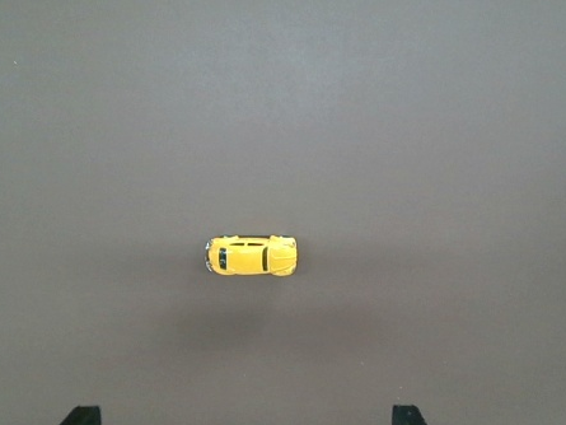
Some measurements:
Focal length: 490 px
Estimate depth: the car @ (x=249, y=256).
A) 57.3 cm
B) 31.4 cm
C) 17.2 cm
A
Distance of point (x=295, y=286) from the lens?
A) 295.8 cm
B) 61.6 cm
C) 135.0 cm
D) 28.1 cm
B
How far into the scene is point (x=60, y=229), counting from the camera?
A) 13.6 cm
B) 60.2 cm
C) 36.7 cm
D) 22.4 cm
B
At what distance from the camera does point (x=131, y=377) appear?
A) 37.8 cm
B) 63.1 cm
B
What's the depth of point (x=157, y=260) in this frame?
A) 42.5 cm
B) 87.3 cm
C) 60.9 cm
C
